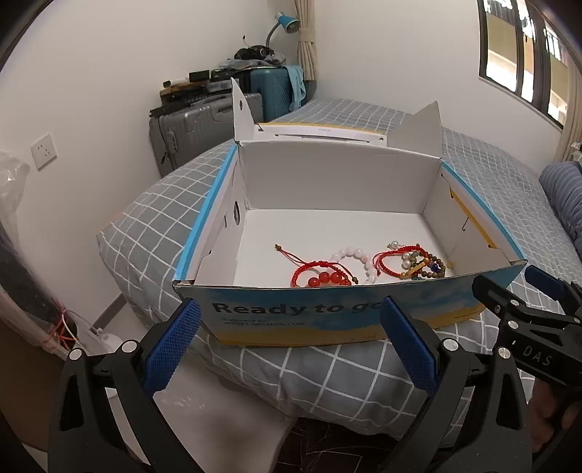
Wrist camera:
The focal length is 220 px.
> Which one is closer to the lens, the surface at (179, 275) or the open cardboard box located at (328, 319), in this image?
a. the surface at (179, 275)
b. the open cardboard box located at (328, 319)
a.
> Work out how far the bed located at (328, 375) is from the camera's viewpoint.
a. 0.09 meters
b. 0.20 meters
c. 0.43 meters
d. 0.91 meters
b.
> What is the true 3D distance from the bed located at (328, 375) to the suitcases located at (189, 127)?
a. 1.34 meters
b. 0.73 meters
b.
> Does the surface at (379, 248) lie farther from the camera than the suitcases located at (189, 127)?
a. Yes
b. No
b.
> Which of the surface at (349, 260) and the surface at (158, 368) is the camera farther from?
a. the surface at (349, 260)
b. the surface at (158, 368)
a.
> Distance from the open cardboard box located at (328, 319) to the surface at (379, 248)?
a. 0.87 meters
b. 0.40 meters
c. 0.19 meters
c.
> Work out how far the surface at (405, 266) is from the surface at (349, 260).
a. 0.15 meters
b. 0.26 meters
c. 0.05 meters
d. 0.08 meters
d.
